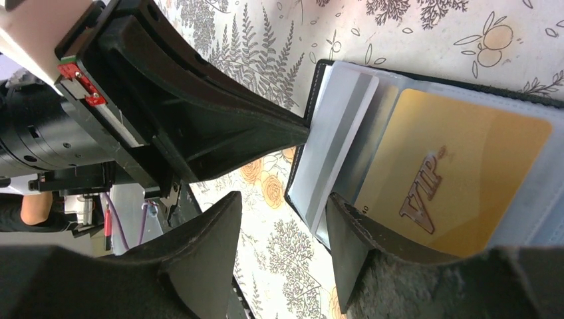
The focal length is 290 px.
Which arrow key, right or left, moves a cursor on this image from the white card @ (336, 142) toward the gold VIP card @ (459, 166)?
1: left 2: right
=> 2: right
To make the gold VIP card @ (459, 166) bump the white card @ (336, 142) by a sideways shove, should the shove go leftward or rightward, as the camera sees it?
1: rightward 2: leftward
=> 2: leftward
